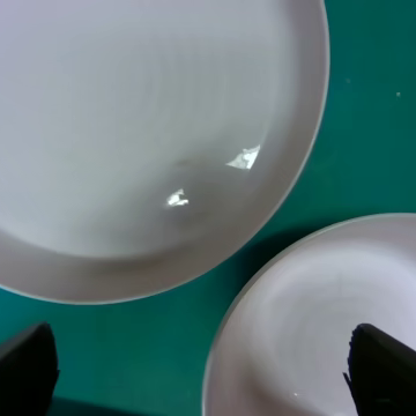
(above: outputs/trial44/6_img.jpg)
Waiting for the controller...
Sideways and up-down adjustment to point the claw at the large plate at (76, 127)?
left: 5.7 cm, then up: 3.3 cm
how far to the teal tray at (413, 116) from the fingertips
roughly 13.5 cm
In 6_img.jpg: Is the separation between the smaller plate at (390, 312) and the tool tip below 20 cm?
yep
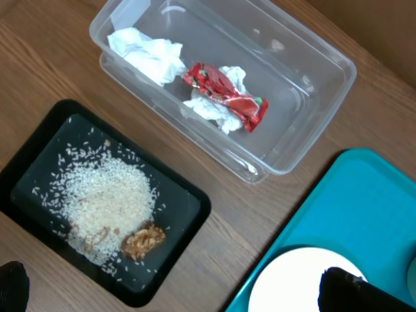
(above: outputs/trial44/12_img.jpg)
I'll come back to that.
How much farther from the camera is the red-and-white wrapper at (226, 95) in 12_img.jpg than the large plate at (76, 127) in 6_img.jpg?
26.5 cm
